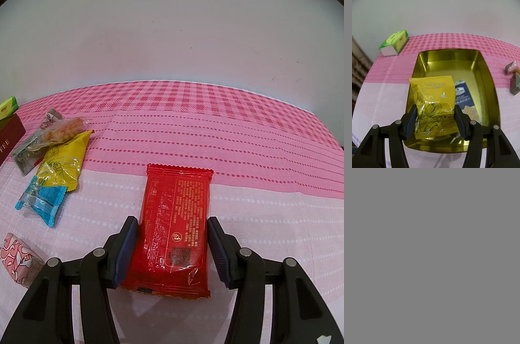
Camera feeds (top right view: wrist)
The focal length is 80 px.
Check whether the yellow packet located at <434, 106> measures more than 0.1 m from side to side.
No
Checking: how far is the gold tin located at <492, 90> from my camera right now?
0.142 m
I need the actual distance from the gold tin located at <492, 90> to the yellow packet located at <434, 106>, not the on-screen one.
0.129 m
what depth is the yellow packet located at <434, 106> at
0.105 m
